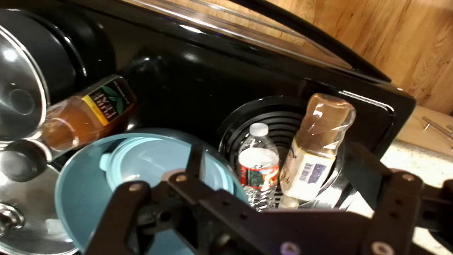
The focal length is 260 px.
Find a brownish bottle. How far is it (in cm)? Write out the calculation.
Position in the image: (89, 116)
Edge pixels: (53, 105), (76, 148)
Span in the image = √((76 - 53)² + (148 - 105)²) = 49 px
Physical span ≈ 5.9 cm
Depth = focal length · physical span / span in the image = 260 · 5.9 / 49 = 31.3 cm
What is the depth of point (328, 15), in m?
1.133
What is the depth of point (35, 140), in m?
0.269
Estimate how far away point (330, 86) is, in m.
0.408
